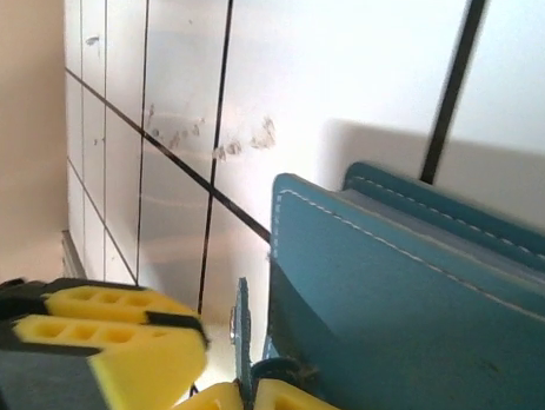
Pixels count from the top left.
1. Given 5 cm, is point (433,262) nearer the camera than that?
No
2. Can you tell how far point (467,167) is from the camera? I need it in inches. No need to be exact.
3 in from the camera.
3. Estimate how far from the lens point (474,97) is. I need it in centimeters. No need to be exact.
It's roughly 9 cm from the lens.
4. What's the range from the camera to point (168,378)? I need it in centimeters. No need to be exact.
That's 15 cm.
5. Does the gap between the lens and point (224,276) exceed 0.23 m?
No
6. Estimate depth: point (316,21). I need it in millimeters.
Roughly 125 mm.
